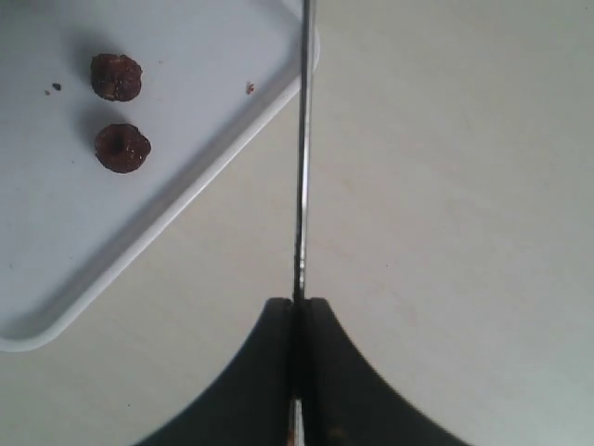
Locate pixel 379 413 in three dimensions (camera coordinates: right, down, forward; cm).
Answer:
(1.3, 3.1, 6.9)

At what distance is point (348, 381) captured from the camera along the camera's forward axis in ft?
0.259

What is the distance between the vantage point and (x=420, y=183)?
278 mm

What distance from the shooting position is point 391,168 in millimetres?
278

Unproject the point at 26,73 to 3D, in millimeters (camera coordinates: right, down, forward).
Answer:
(-155, -76, 267)

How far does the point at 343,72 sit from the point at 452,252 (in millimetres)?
127

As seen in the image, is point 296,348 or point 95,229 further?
point 95,229

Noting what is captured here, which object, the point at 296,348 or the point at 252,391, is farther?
the point at 296,348

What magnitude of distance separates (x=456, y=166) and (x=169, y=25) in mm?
192

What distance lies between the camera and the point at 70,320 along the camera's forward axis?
0.252 m

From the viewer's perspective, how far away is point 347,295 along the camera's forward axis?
27.0 cm

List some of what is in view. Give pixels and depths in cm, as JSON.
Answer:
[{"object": "thin grey metal skewer", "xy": [302, 167], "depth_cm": 27.4}]

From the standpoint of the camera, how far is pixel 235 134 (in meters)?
0.270

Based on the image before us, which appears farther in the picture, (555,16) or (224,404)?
(555,16)

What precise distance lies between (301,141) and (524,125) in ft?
0.454

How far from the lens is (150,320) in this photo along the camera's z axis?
0.863 ft

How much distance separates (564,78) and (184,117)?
0.236 m

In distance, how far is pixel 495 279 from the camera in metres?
0.276
